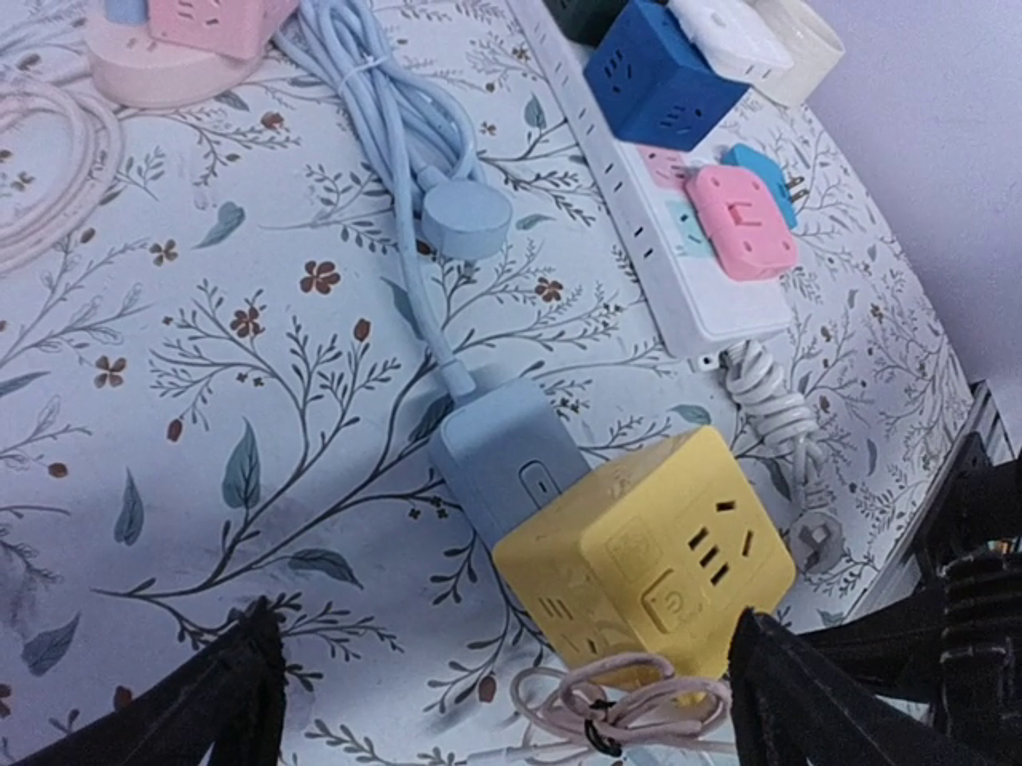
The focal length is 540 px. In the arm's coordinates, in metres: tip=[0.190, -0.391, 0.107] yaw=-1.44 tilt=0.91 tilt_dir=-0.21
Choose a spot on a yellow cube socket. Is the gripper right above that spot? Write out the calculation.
Yellow cube socket: pixel (647, 559)
Spot straight below the gripper: (400, 620)
Gap right in the image ≈ 0.043 m
Gap up in the image ≈ 0.018 m
Image right, in the arm's axes = (cos(yaw), sin(yaw)) = (cos(-1.44), sin(-1.44)) = (0.130, -0.991)
Image up, in the arm's axes = (-sin(yaw), cos(yaw)) = (0.991, 0.130)
Move = gap right × image right + gap up × image up = 0.043 × (0.130, -0.991) + 0.018 × (0.991, 0.130) = (0.023, -0.040) m
Target = tip + move = (0.190, -0.391) + (0.023, -0.040) = (0.213, -0.431) m
Length of the move = √(0.023² + (-0.040)²) = 0.046 m
Lined up (within 0.02 m)? 0.046 ≥ 0.02, so no
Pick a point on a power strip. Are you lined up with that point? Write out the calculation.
Power strip: pixel (708, 311)
Spot straight below the gripper: (400, 620)
Gap right in the image ≈ 0.129 m
Gap up in the image ≈ 0.133 m
Image right, in the arm's axes = (cos(yaw), sin(yaw)) = (cos(-1.44), sin(-1.44)) = (0.130, -0.991)
Image up, in the arm's axes = (-sin(yaw), cos(yaw)) = (0.991, 0.130)
Move = gap right × image right + gap up × image up = 0.129 × (0.130, -0.991) + 0.133 × (0.991, 0.130) = (0.149, -0.111) m
Target = tip + move = (0.190, -0.391) + (0.149, -0.111) = (0.339, -0.502) m
Length of the move = √(0.149² + (-0.111)²) = 0.186 m
Lined up (within 0.02 m)? 0.186 ≥ 0.02, so no
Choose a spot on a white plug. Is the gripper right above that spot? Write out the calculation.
White plug: pixel (728, 32)
Spot straight below the gripper: (400, 620)
Gap right in the image ≈ 0.115 m
Gap up in the image ≈ 0.253 m
Image right, in the arm's axes = (cos(yaw), sin(yaw)) = (cos(-1.44), sin(-1.44)) = (0.130, -0.991)
Image up, in the arm's axes = (-sin(yaw), cos(yaw)) = (0.991, 0.130)
Move = gap right × image right + gap up × image up = 0.115 × (0.130, -0.991) + 0.253 × (0.991, 0.130) = (0.266, -0.081) m
Target = tip + move = (0.190, -0.391) + (0.266, -0.081) = (0.456, -0.472) m
Length of the move = √(0.266² + (-0.081)²) = 0.278 m
Lined up (within 0.02 m)? 0.278 ≥ 0.02, so no
